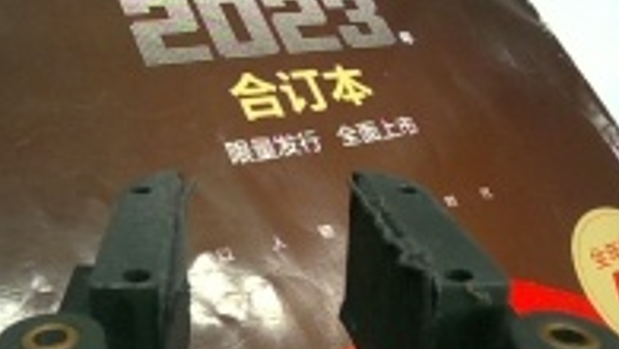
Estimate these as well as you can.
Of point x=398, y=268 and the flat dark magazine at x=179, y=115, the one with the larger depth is the flat dark magazine at x=179, y=115.
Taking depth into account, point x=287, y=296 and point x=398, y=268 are 6.6 cm apart.
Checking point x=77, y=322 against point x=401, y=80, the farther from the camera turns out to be point x=401, y=80.
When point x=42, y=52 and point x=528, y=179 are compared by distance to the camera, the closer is point x=42, y=52.
